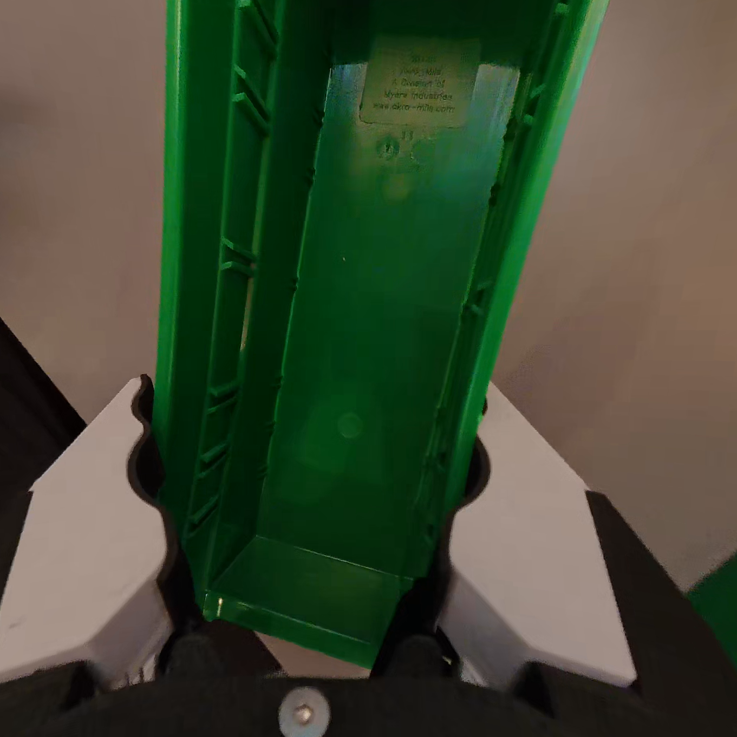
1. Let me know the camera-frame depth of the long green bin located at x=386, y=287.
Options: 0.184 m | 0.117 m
0.184 m
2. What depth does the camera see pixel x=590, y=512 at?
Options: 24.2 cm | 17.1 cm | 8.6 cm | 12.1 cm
8.6 cm
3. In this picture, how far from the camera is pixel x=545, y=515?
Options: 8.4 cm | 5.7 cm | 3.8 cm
8.4 cm
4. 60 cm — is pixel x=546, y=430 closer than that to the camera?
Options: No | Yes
Yes
